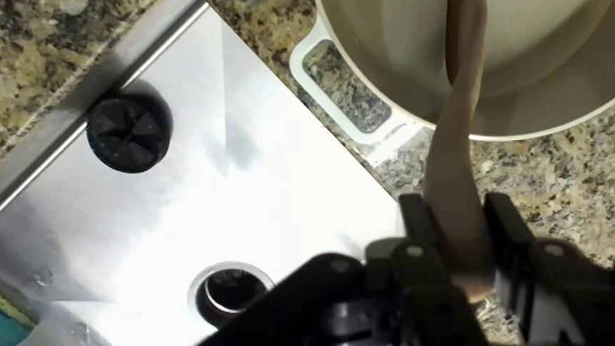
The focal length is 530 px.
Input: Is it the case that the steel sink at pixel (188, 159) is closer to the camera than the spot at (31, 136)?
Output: no
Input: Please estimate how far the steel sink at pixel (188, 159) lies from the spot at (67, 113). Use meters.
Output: roughly 0.135 m
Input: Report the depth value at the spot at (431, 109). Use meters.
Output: It's roughly 0.362 m from the lens.
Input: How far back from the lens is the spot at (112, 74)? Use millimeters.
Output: Somewhere near 528 mm.
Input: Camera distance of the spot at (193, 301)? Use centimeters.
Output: Its depth is about 67.8 cm.
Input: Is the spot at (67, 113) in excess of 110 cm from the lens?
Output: no
